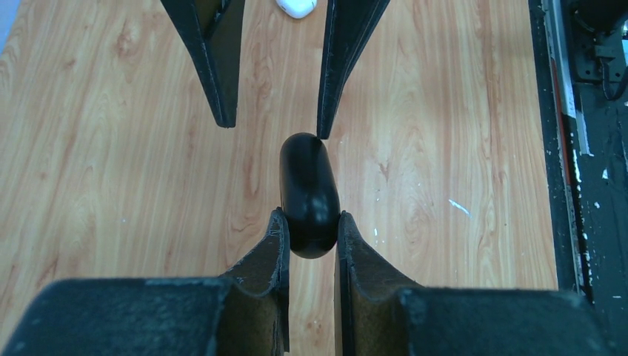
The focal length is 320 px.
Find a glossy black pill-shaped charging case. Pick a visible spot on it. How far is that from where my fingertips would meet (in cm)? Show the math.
Where the fingertips would meet: at (316, 218), depth ≈ 14.9 cm
Glossy black pill-shaped charging case: at (309, 193), depth ≈ 13.1 cm
Forward = object depth - fingertip depth = 13.1 - 14.9 = -1.8 cm
Right of the fingertips ≈ -0.3 cm
Down from the fingertips ≈ -1.2 cm
Distance = sqrt(forward^2 + right^2 + down^2) = sqrt((-1.8)^2 + (-0.3)^2 + (-1.2)^2) = 2.2 cm
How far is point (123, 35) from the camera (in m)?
0.423
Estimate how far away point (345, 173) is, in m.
0.387
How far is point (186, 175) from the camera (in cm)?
38.0
